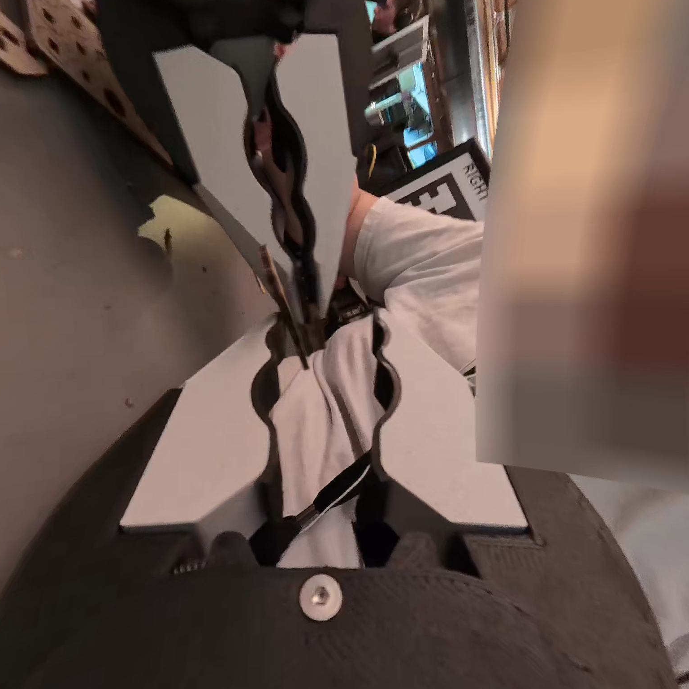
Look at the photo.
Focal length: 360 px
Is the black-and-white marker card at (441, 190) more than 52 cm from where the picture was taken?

yes

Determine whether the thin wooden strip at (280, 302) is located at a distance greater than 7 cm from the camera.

yes

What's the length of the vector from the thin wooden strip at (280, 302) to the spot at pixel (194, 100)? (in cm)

7.2

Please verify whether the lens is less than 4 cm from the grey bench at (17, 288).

no

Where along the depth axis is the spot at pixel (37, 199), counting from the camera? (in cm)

9.8

